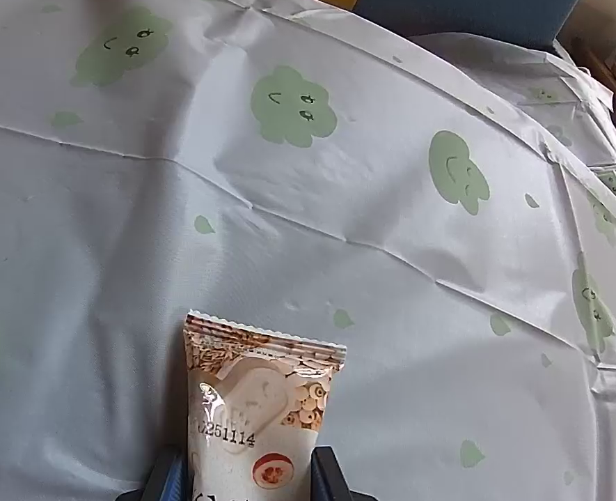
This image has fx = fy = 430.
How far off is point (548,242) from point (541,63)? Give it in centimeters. Roughly 58.3 cm.
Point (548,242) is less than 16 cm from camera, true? Nope.
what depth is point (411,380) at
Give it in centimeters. Roughly 14.9 cm.
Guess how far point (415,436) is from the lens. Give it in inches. Roughly 5.4 in.
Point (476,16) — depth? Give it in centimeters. Roughly 68.1 cm.
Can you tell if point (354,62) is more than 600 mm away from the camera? Nope.
